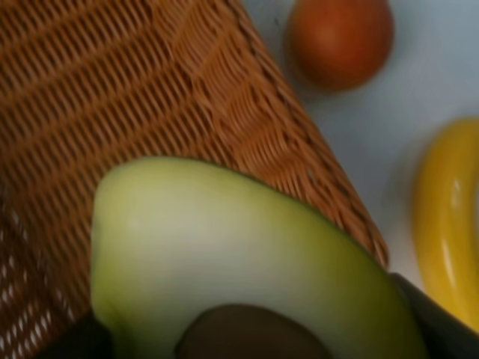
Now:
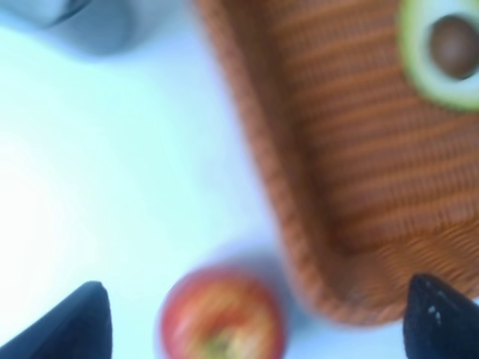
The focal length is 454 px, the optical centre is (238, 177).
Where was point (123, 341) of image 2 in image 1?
out of view
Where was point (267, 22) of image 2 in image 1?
out of view
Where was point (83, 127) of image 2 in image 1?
out of view
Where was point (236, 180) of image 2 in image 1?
out of view
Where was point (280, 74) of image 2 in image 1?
out of view
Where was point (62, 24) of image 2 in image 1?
out of view
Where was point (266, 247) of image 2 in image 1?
out of view
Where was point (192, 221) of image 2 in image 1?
out of view
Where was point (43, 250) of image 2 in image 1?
out of view
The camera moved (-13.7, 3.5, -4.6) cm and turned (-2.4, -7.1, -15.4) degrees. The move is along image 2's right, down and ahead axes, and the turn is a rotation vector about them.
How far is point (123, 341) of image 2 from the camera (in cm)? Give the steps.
Match in image 1: out of view, so can't triangulate
Depth ≈ 32.8 cm
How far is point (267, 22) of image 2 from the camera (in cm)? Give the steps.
Match in image 1: out of view, so can't triangulate
Depth ≈ 30.8 cm
